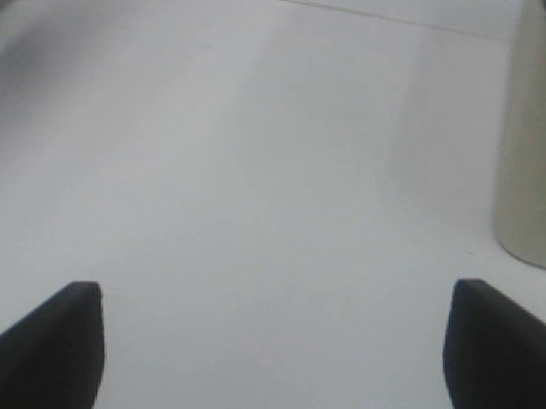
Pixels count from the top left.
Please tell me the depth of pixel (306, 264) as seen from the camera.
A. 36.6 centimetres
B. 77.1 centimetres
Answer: A.
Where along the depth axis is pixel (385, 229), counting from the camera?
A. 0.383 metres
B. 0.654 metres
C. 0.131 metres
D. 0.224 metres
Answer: A.
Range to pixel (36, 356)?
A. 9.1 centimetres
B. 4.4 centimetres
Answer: A.
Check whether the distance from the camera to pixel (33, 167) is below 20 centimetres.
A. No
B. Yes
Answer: A.
